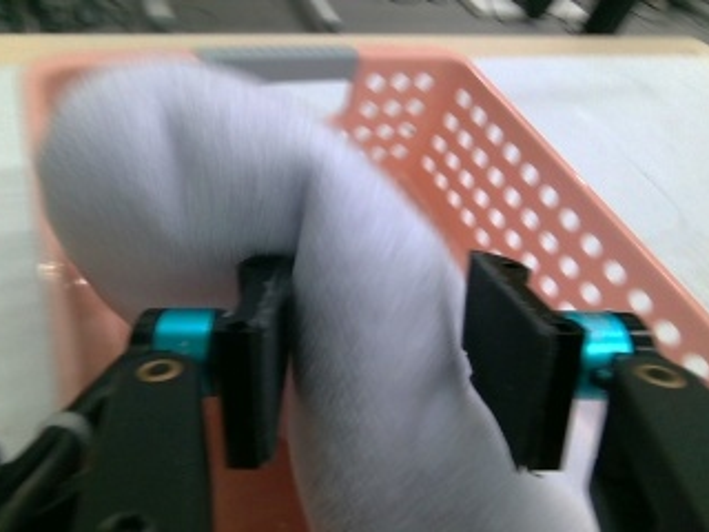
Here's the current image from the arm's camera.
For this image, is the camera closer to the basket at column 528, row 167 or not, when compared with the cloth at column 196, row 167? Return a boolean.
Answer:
false
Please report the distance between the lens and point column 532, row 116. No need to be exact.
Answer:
42 cm
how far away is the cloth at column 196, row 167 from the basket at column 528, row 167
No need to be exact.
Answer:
19 cm
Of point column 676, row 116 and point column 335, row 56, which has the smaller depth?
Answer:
point column 335, row 56
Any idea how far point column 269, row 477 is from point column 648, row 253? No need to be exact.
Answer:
18 cm
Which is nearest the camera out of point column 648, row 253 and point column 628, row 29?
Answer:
point column 648, row 253
